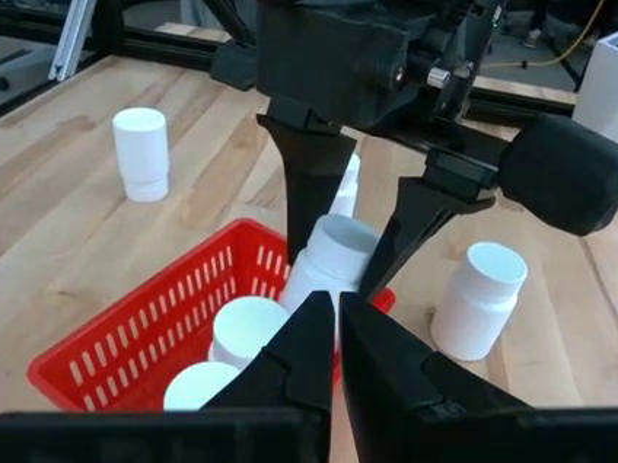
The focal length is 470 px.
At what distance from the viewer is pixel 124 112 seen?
1.232 ft

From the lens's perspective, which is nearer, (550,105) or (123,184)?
(123,184)

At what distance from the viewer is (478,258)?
0.28 m

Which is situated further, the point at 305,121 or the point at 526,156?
the point at 305,121

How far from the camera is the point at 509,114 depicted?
0.61 metres

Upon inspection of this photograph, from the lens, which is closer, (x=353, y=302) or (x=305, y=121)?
(x=353, y=302)

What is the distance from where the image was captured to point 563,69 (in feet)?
10.56

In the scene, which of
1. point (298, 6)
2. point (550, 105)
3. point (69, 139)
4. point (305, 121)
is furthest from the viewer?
point (550, 105)

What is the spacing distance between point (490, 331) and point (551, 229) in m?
0.20

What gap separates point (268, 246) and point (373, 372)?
22.7 centimetres

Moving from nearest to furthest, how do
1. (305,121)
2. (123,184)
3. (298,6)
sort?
(298,6), (305,121), (123,184)

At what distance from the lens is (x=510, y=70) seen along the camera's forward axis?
3.10m

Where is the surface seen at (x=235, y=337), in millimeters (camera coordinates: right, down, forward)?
(-33, 47, 210)

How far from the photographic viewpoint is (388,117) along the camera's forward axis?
0.20m

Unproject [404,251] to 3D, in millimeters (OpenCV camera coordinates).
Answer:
(42, 9, 211)

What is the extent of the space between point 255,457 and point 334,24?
13.2 centimetres

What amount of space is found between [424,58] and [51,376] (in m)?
0.20

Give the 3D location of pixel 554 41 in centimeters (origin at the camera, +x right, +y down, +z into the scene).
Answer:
(178.8, -138.6, 346.0)

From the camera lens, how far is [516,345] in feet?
1.06

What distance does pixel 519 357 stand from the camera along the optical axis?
0.32m

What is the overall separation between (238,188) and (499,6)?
0.943ft

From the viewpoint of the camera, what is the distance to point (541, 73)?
10.198ft

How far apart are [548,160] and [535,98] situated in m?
0.56
